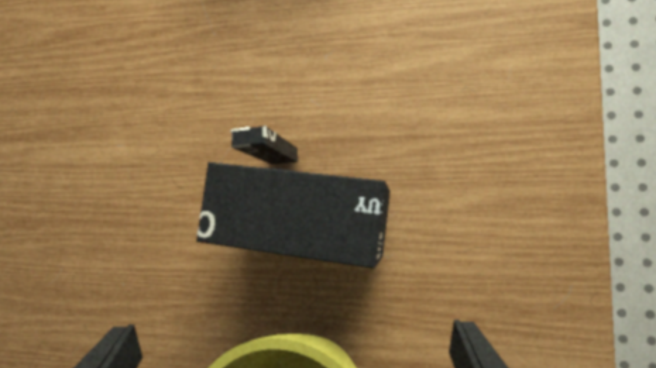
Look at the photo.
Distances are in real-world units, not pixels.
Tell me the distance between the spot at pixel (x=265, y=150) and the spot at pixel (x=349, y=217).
53 mm
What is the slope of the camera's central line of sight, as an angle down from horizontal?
77°
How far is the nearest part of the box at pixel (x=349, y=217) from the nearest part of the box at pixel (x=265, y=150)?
7 mm
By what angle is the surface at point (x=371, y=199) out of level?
0°
